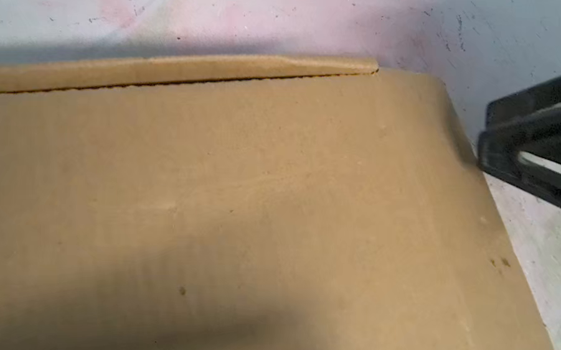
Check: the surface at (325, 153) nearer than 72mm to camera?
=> nope
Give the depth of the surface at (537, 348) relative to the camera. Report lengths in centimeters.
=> 15.5cm from the camera.
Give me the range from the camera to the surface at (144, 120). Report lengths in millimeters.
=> Close to 121mm.
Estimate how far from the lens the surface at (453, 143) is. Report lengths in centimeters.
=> Approximately 17.9cm.
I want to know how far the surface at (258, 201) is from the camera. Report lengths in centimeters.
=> 12.6cm from the camera.
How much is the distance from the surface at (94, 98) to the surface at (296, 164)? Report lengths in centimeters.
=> My estimate is 6.4cm.
